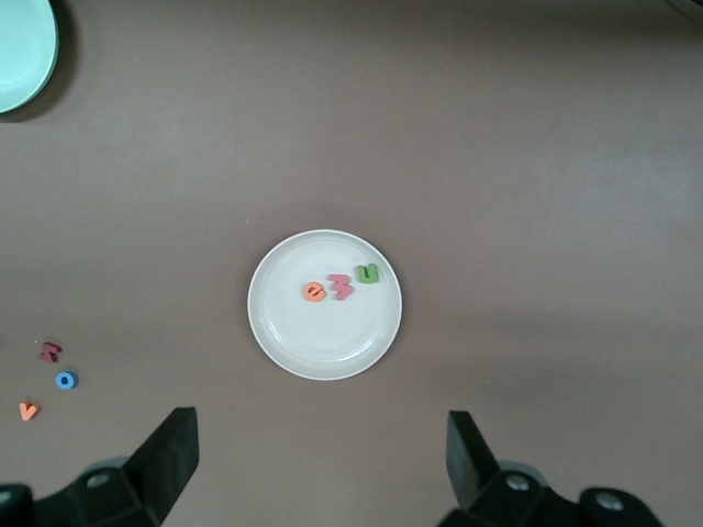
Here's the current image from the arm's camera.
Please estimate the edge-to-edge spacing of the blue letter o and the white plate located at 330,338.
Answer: 262 mm.
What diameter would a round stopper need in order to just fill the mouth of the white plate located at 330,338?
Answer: 188 mm.
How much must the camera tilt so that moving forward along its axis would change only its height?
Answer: 7°.
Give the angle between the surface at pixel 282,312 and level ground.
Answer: 3°.
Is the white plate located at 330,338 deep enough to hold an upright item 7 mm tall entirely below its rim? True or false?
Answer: True.
